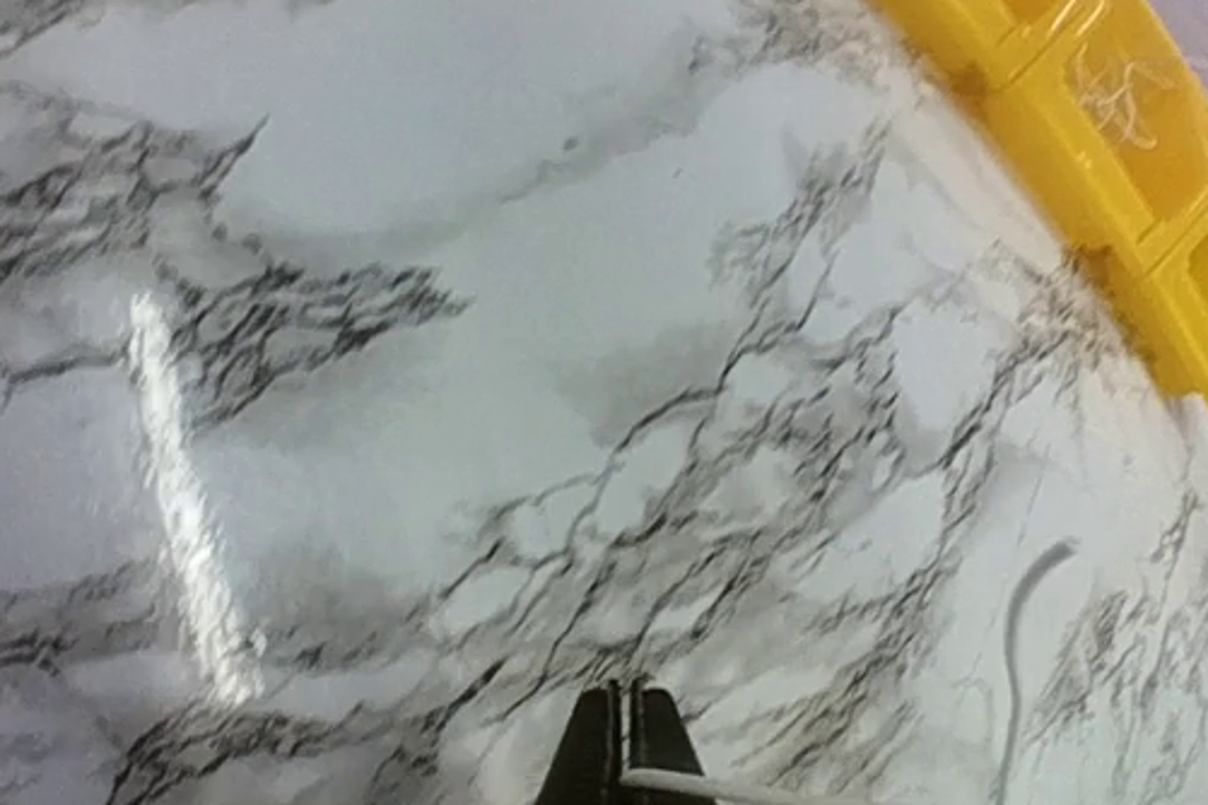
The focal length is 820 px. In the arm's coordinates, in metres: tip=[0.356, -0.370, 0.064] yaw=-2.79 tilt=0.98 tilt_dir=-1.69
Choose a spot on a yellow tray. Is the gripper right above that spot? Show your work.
Yellow tray: at (984, 68)
Going straight down, the gripper lands at: (453, 690)
Gap right in the picture ≈ 0.213 m
Gap up in the picture ≈ 0.226 m
Picture right, in the arm's axes = (cos(yaw), sin(yaw)) = (cos(-2.79), sin(-2.79)) = (-0.939, -0.344)
Picture up, in the arm's axes = (-sin(yaw), cos(yaw)) = (0.344, -0.939)
Move = gap right * picture right + gap up * picture up = 0.213 * (-0.939, -0.344) + 0.226 * (0.344, -0.939) = (-0.122, -0.285) m
Goal = tip + move = (0.356, -0.370) + (-0.122, -0.285) = (0.234, -0.655) m
Distance to move = sqrt((-0.122)^2 + (-0.285)^2) = 0.310 m
Lined up (within 0.02 m)? 0.310 >= 0.02, so no
